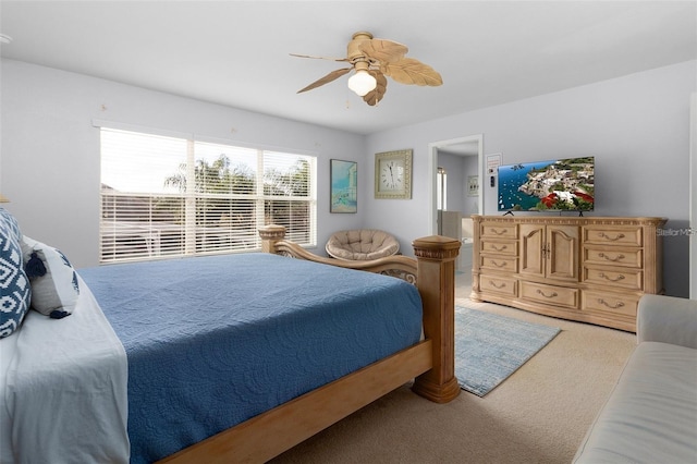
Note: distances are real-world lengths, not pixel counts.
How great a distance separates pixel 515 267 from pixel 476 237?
548 millimetres

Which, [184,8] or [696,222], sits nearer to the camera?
[184,8]

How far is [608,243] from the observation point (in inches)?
128

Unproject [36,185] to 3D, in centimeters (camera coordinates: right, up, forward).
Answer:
(-288, 43, 324)

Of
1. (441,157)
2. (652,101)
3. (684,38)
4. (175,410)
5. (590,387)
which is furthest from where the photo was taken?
(441,157)

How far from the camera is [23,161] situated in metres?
3.17

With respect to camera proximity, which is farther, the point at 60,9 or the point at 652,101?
the point at 652,101

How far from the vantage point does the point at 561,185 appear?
363cm

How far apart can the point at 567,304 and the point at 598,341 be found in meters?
0.60

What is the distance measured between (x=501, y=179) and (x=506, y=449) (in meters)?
3.15

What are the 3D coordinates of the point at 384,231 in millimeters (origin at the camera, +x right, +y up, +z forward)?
(607, 9, 5832)

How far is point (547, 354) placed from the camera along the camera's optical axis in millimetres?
2697

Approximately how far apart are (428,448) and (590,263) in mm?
2727

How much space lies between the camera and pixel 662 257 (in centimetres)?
330

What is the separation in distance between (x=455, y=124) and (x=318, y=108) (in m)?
1.92

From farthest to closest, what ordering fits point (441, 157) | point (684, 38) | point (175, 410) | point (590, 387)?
1. point (441, 157)
2. point (684, 38)
3. point (590, 387)
4. point (175, 410)

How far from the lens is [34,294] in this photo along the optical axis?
120cm

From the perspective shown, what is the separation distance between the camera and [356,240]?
584 cm

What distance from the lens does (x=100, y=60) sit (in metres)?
3.11

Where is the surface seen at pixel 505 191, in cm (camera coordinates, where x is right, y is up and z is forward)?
(183, 47, 407)

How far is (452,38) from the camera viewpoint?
8.93ft

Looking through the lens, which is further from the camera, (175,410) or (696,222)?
(696,222)

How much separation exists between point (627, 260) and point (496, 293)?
130 centimetres
